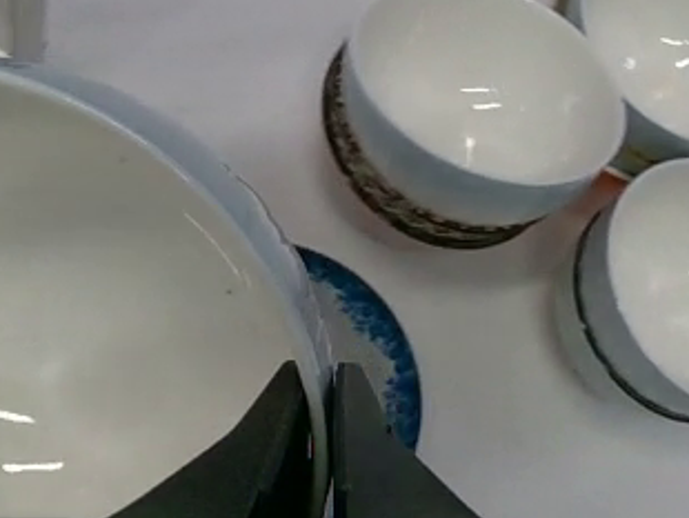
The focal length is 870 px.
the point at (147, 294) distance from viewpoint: 15.5 cm
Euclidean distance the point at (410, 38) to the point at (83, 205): 25.5 cm
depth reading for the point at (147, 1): 43.4 cm
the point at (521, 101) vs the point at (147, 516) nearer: the point at (147, 516)
